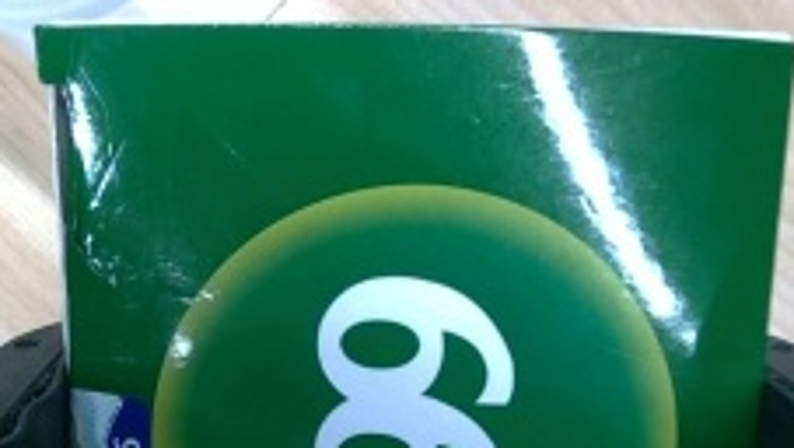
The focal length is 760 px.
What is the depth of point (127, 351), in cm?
7.9
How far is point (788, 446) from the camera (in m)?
0.075
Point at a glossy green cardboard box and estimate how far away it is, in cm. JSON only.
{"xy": [421, 229], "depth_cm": 7.5}
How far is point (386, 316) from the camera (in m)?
0.077
